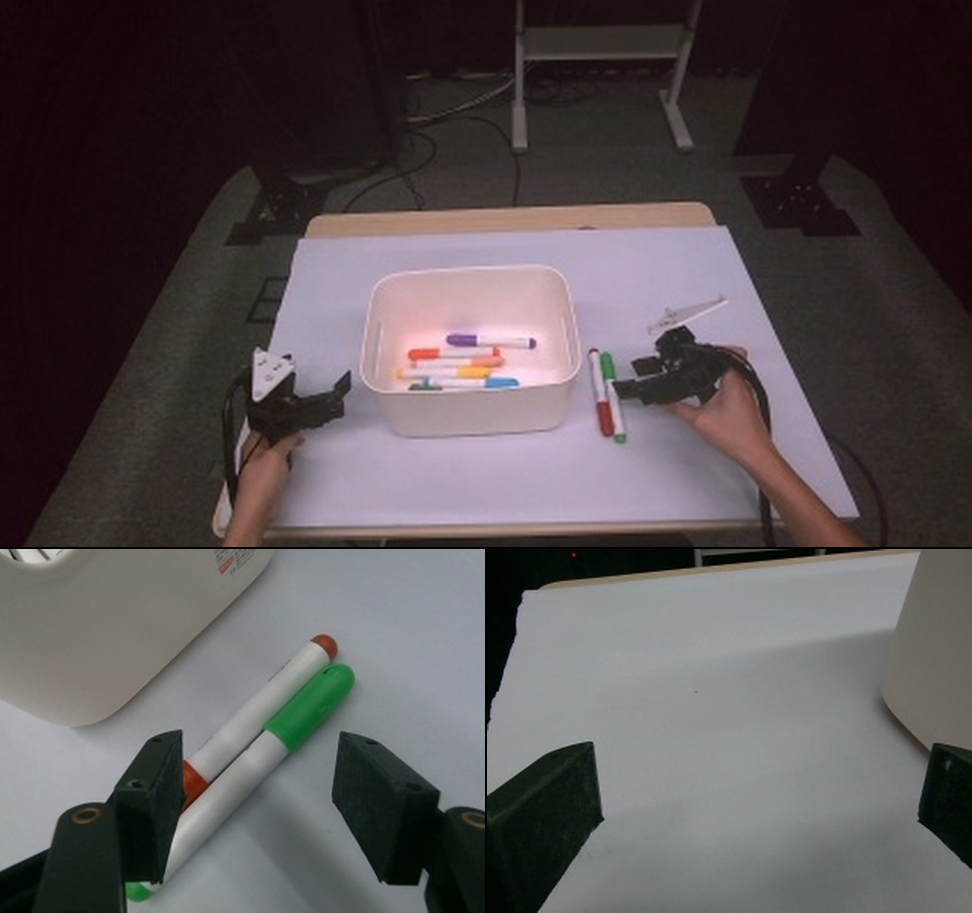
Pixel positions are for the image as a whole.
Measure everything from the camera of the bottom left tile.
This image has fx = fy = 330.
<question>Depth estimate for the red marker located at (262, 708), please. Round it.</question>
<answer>In this image, the depth of the red marker located at (262, 708) is roughly 14 cm.</answer>
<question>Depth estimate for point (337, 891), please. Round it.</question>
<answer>In this image, the depth of point (337, 891) is roughly 13 cm.</answer>
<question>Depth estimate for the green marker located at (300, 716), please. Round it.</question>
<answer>In this image, the depth of the green marker located at (300, 716) is roughly 14 cm.</answer>
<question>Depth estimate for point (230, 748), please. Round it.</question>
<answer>In this image, the depth of point (230, 748) is roughly 14 cm.</answer>
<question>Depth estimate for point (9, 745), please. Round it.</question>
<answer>In this image, the depth of point (9, 745) is roughly 17 cm.</answer>
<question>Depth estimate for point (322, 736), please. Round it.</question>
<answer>In this image, the depth of point (322, 736) is roughly 15 cm.</answer>
